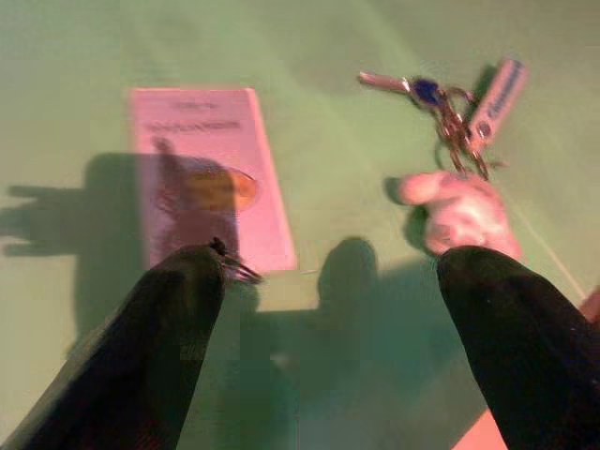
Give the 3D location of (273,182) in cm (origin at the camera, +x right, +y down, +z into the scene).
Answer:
(-1.2, -1.7, 15.0)

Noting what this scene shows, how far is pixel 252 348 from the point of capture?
125mm

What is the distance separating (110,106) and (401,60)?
143 mm

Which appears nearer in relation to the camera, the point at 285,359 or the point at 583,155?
the point at 285,359

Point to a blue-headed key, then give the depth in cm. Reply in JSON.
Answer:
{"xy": [425, 91], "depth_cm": 19.0}

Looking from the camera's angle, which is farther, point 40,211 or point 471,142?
point 471,142

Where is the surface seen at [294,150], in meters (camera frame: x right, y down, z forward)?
(-0.004, -0.032, 0.159)

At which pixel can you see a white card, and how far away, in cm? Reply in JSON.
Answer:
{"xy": [202, 172], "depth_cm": 14.2}

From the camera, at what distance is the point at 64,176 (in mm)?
130

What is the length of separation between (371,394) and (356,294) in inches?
1.37

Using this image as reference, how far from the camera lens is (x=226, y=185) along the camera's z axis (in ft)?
0.47

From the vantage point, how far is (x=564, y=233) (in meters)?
0.19

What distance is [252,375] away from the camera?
0.398 ft

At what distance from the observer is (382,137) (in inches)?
6.92

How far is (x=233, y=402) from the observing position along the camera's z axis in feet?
0.38

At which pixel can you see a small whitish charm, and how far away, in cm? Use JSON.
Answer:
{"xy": [459, 212], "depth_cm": 14.8}

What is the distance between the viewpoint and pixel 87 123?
138 millimetres

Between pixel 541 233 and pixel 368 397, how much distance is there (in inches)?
4.74

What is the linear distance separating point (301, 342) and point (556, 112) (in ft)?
0.67

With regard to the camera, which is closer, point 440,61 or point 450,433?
point 450,433
